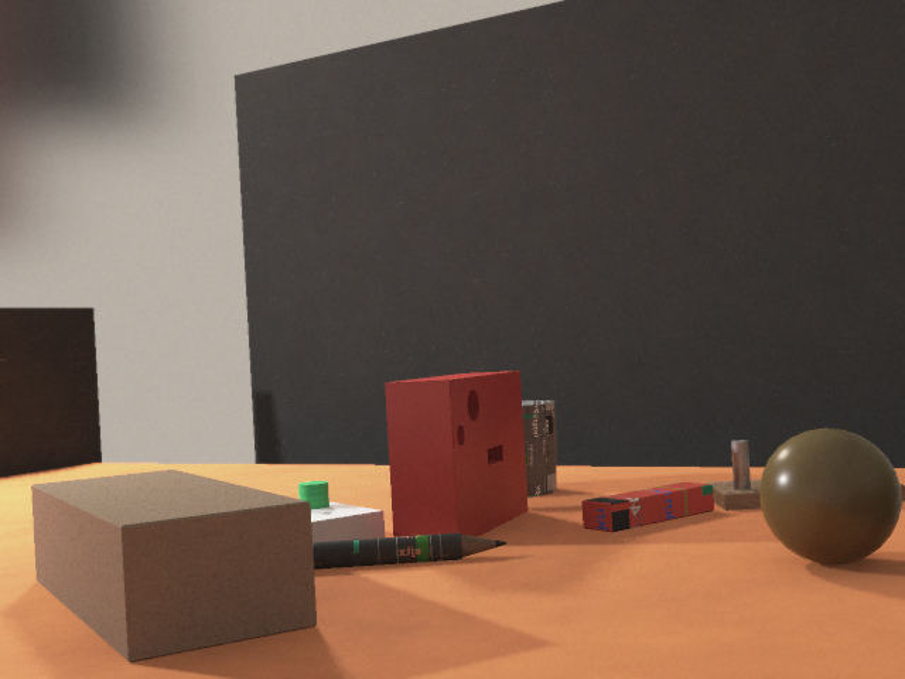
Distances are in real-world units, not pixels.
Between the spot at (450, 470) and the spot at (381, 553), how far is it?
about 6.2 cm
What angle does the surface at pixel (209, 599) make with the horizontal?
about 90°
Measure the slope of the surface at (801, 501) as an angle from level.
about 88°
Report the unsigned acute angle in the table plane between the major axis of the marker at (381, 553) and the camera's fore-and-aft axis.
about 87°
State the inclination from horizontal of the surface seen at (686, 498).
about 89°
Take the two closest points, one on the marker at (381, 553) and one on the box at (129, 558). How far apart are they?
about 1.6 cm
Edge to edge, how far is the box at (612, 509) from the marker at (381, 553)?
about 7.3 cm
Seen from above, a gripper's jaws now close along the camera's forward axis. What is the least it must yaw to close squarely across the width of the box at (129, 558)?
about 59°
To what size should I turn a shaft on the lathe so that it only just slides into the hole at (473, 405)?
about 1.7 cm
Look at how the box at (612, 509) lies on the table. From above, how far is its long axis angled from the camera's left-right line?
about 38°
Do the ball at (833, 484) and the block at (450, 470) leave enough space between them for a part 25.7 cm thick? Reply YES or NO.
NO
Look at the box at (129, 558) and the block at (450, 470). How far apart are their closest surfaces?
about 9.7 cm
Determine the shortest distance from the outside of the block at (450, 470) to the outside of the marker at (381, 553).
about 2.6 cm
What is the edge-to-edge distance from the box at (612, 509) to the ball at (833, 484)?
about 10.0 cm
